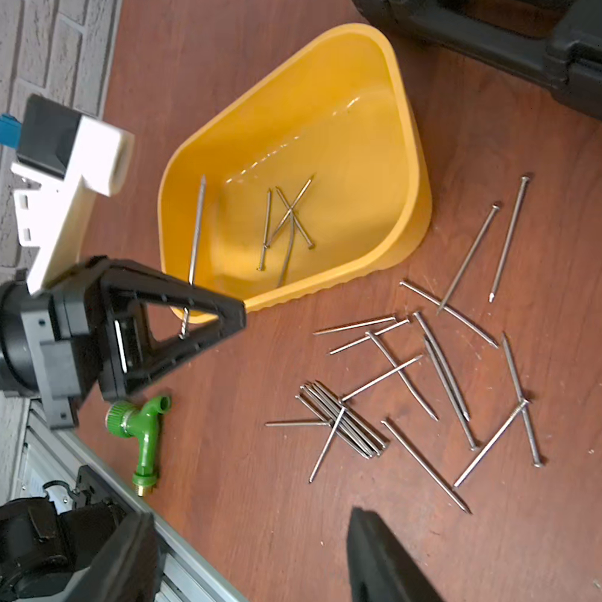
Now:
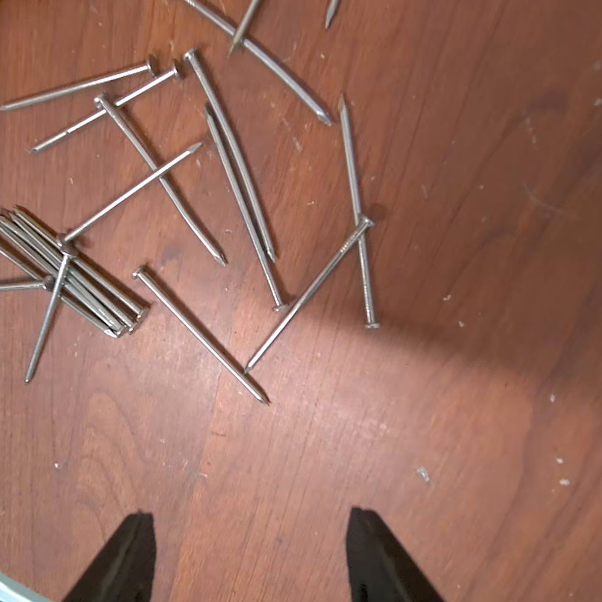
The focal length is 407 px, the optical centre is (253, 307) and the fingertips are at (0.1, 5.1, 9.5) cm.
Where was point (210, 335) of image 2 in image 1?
[428, 462]
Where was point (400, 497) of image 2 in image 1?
out of view
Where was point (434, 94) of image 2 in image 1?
[559, 333]
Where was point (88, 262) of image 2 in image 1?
[354, 413]
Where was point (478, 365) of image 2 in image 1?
out of view
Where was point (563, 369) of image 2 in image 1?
out of view
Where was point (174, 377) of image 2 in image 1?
[404, 489]
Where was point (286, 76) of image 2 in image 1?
[468, 322]
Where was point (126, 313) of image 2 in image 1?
[375, 444]
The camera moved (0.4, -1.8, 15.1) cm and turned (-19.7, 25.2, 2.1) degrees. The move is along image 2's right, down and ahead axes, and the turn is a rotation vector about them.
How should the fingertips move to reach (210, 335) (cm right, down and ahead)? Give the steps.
In image 1: (428, 462)
Lens distortion: small, but non-square pixels can throw off triangulation
Estimated depth: about 16.6 cm
Right of the camera = (x - centre x) * depth / focal length = (210 - 253) * 16.6 / 407 = -1.8 cm
Down from the camera = (y - centre y) * depth / focal length = (335 - 307) * 16.6 / 407 = 1.1 cm
From the fingertips = (right, down, depth) - fingertips = (-1.8, 1.1, 16.6) - (0.1, 5.1, 9.5) = (-1.9, -4.0, 7.1) cm
Is that point where the fingertips would close? no
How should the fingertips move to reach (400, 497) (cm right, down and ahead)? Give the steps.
In image 1: out of view, so can't triangulate
Estimated depth: about 16.1 cm
Right of the camera: about 5.9 cm
Down from the camera: about 7.0 cm
From the fingertips = (right, down, depth) - fingertips = (5.9, 7.0, 16.1) - (0.1, 5.1, 9.5) = (5.8, 1.9, 6.6) cm
Is that point where the fingertips would close? no
